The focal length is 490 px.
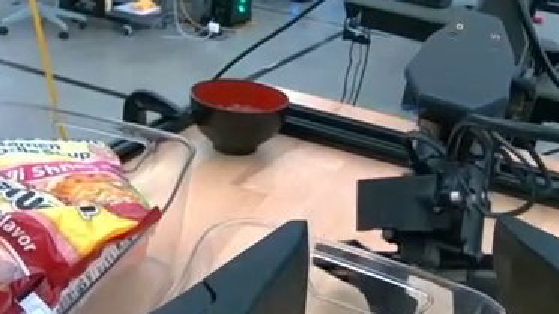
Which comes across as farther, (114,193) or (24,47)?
(24,47)

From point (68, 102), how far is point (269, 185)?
99.68 inches

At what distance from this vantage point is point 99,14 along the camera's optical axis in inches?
160.82

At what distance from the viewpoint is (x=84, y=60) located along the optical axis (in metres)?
3.387

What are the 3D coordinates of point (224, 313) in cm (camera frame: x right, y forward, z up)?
(-0.7, 6.7, -2.1)

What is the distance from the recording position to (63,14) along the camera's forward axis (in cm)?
391.7

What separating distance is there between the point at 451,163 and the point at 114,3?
4296 millimetres

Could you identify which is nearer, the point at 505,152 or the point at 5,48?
the point at 505,152

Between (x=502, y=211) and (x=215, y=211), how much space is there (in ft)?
1.049

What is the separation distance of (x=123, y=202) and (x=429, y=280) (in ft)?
0.636

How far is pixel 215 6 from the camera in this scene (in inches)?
184.08

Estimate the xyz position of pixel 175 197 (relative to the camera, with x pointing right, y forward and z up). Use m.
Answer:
(-0.066, 0.328, -0.026)

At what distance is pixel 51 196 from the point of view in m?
0.267

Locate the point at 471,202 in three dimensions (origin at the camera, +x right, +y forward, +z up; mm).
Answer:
(128, 310, -30)

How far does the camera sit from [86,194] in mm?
305

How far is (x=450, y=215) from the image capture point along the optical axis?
0.296 metres

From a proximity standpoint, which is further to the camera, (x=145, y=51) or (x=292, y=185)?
(x=145, y=51)

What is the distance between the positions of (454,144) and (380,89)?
314.4 centimetres

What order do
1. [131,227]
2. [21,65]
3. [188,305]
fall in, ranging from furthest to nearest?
[21,65], [131,227], [188,305]

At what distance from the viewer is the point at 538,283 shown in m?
0.078

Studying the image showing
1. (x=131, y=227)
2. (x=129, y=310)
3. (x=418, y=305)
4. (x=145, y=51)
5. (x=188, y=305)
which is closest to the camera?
(x=188, y=305)

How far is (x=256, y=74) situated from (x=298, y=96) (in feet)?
9.227

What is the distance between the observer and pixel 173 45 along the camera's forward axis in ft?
13.010
